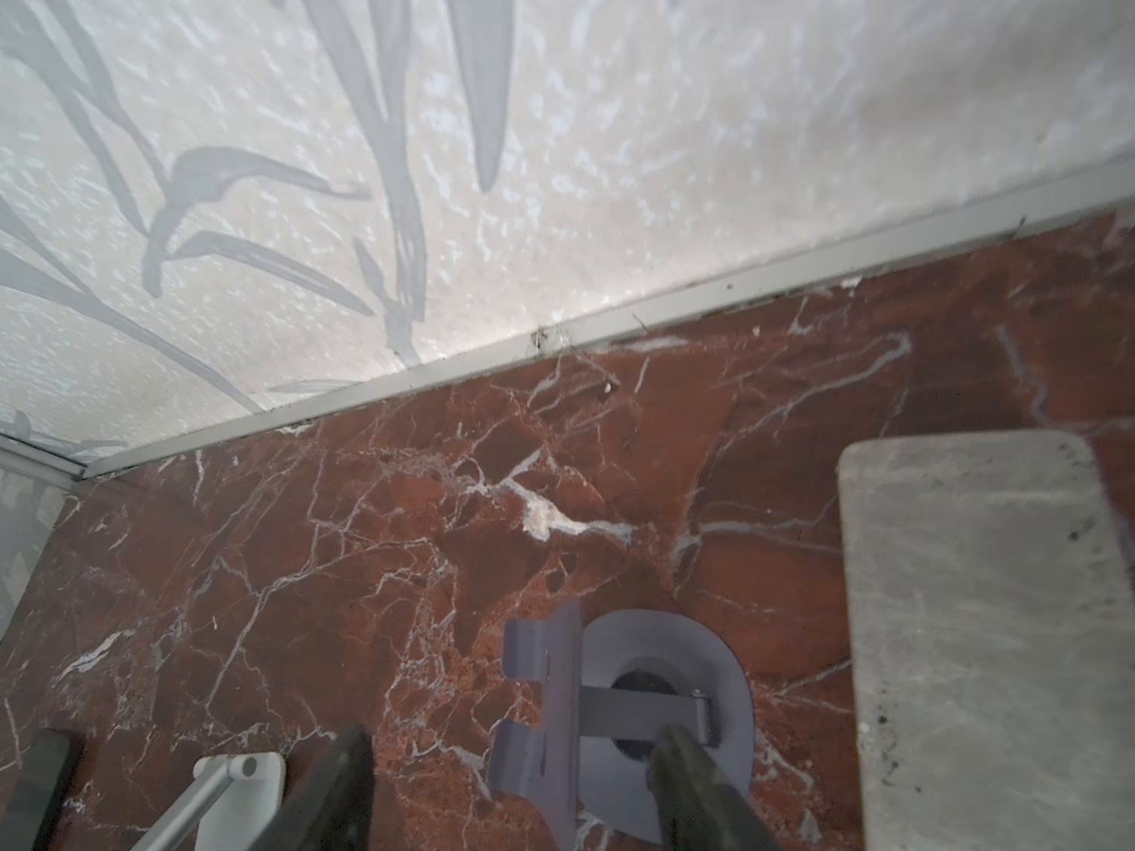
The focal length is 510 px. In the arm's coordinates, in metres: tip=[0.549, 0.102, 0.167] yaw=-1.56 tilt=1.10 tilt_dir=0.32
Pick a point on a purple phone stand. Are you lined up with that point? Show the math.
Purple phone stand: pixel (654, 665)
Spot straight below the gripper: (695, 773)
Offset right in the image ≈ -0.010 m
Offset up in the image ≈ 0.038 m
Image right, in the arm's axes = (cos(yaw), sin(yaw)) = (cos(-1.56), sin(-1.56)) = (0.011, -1.000)
Image up, in the arm's axes = (-sin(yaw), cos(yaw)) = (1.000, 0.011)
Move = offset right × image right + offset up × image up = -0.010 × (0.011, -1.000) + 0.038 × (1.000, 0.011) = (0.038, 0.010) m
New position = tip + move = (0.549, 0.102) + (0.038, 0.010) = (0.587, 0.112) m
Length of the move = √(0.038² + 0.010²) = 0.039 m
Lined up (within 0.02 m)? 0.039 ≥ 0.02, so no
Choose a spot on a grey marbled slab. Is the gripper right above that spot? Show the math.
Grey marbled slab: pixel (992, 650)
Spot straight below the gripper: (695, 773)
Offset right in the image ≈ 0.097 m
Offset up in the image ≈ 0.028 m
Image right, in the arm's axes = (cos(yaw), sin(yaw)) = (cos(-1.56), sin(-1.56)) = (0.011, -1.000)
Image up, in the arm's axes = (-sin(yaw), cos(yaw)) = (1.000, 0.011)
Move = offset right × image right + offset up × image up = 0.097 × (0.011, -1.000) + 0.028 × (1.000, 0.011) = (0.029, -0.097) m
New position = tip + move = (0.549, 0.102) + (0.029, -0.097) = (0.578, 0.005) m
Length of the move = √(0.029² + (-0.097)²) = 0.101 m
Lined up (within 0.02 m)? 0.101 ≥ 0.02, so no
